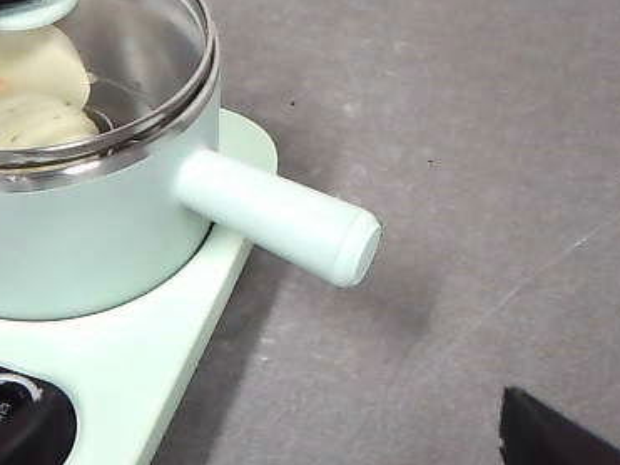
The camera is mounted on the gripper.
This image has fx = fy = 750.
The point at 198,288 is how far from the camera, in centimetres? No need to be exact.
I'd estimate 34 centimetres.
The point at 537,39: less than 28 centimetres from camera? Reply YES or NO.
NO.
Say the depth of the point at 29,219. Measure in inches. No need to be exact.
Approximately 11 inches.
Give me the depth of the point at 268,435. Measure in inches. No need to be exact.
I'd say 14 inches.
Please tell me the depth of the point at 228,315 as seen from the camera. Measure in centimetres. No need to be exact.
Approximately 40 centimetres.
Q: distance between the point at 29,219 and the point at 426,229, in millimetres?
Roughly 249 millimetres.
